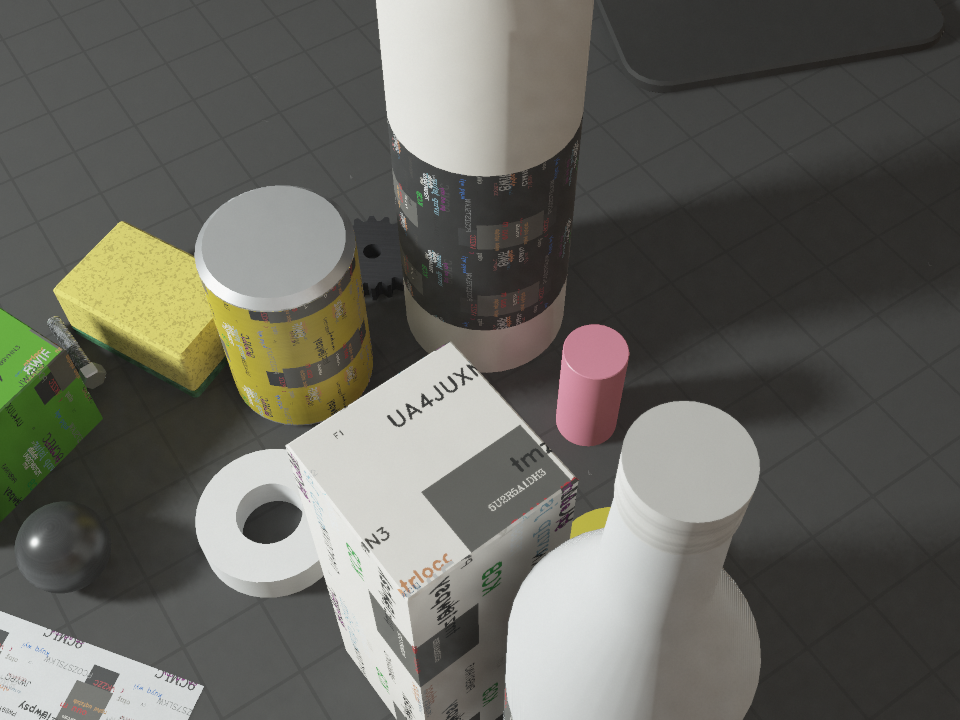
> How far off is the cylinder at <591, 384> from the bolt at <77, 354>?
A. 0.558 m
B. 0.277 m
B.
> Which is further into the scene, the bolt at <77, 354> or the box at <431, 531>?
A. the box
B. the bolt
B.
> Looking at this photo, would you say the surface at <762, 239> is nearer to the camera than the cylinder at <591, 384>?
A. No
B. Yes
A.
> Measured from the camera, is the surface at <573, 660> farther than the surface at <84, 139>?
A. No
B. Yes
A.
> Which is at a greater distance from the camera, the surface at <506, 410> or the surface at <597, 103>?
A. the surface at <506, 410>
B. the surface at <597, 103>
B.
> I need to know: is the surface at <868, 546> nearer the camera than the surface at <316, 180> is?
A. No
B. Yes
B.
> I want to know how far the box at <431, 531> is from the surface at <597, 103>.
A. 0.824 m
B. 1.533 m
C. 0.443 m
D. 2.854 m
C.
> Find the distance between the surface at <506, 410> and the surface at <762, 239>.
A. 0.161 m
B. 0.725 m
C. 0.342 m
C.
